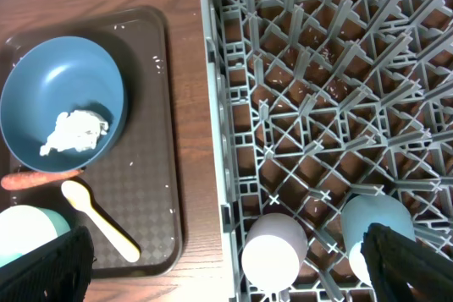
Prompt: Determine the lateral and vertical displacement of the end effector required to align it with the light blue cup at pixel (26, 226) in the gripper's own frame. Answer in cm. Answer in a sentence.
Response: In the gripper's frame, pointing the fingers straight at the light blue cup at pixel (26, 226) calls for a shift of 29.7 centimeters to the left and 20.7 centimeters down.

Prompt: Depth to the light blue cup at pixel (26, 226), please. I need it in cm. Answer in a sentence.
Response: From the look of it, the light blue cup at pixel (26, 226) is 41.1 centimeters from the camera.

